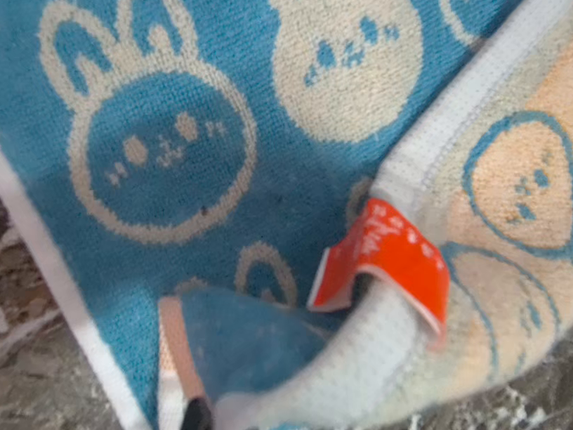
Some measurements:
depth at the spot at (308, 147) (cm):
14.2
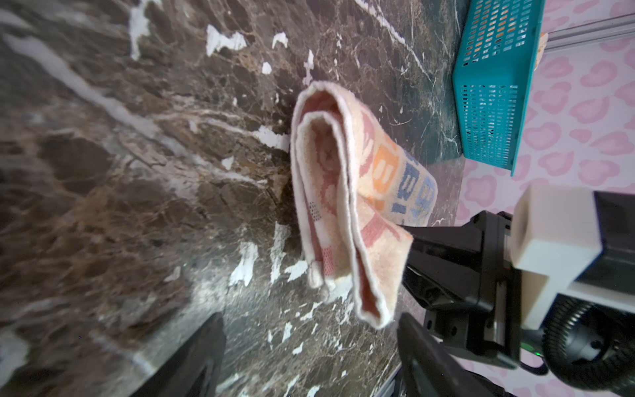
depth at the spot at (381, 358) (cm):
31.5
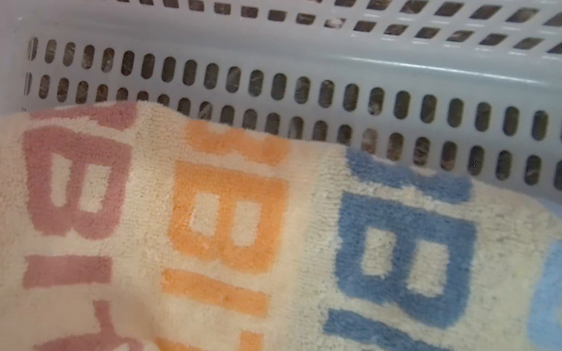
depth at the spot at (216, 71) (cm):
17.3
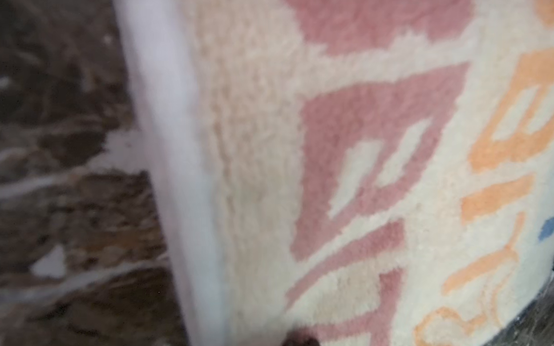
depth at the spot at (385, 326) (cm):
9.1
